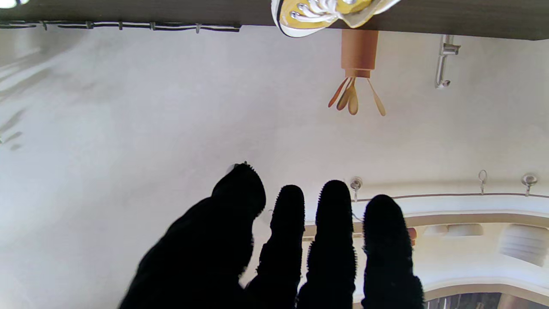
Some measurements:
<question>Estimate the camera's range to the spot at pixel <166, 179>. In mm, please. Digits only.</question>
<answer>419</answer>
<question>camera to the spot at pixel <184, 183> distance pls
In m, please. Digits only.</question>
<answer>0.424</answer>
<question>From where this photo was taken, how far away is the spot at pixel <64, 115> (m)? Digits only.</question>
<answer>0.378</answer>
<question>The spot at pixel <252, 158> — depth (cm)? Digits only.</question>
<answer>43.3</answer>
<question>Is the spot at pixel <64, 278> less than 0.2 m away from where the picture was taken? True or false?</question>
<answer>False</answer>
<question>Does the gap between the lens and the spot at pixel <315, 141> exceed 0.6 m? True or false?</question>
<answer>False</answer>
